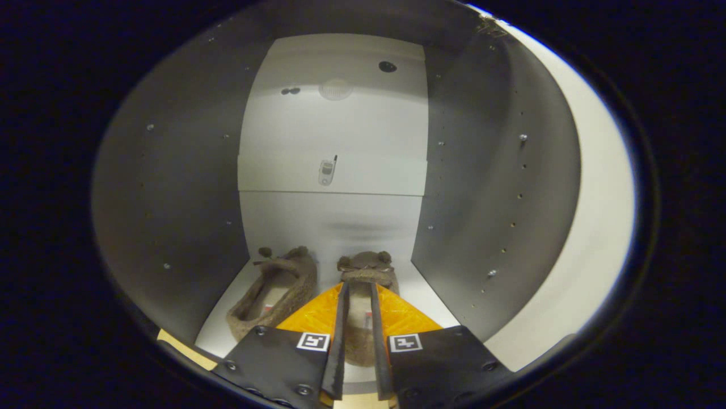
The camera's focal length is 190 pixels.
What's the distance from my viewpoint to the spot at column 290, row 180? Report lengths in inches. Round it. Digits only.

12

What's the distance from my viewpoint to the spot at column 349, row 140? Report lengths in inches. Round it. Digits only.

11

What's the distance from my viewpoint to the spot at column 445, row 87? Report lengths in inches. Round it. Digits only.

8

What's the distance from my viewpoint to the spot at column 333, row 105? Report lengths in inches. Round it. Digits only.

11

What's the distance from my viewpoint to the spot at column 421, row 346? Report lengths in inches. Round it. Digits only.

2

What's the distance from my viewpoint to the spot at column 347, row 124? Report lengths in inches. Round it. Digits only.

11

